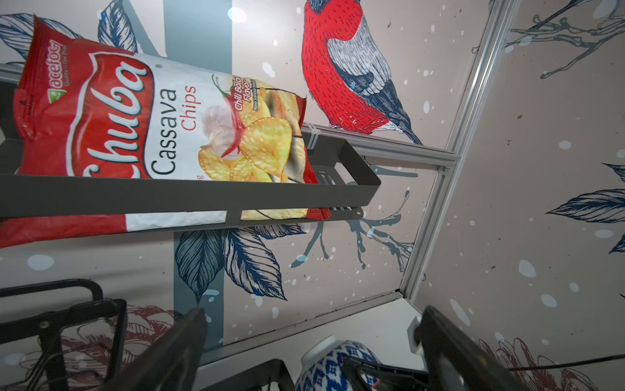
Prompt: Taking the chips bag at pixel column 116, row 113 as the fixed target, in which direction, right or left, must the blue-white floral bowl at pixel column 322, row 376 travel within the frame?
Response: Left

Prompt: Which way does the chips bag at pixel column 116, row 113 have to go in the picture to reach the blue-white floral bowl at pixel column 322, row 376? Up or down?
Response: Down

